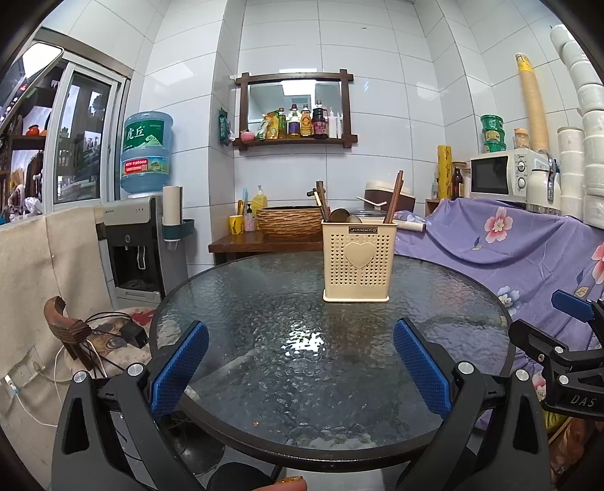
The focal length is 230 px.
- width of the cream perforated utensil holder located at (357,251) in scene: 131 millimeters.
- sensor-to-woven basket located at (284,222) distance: 1047 millimeters.
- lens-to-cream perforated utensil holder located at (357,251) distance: 417 millimeters.
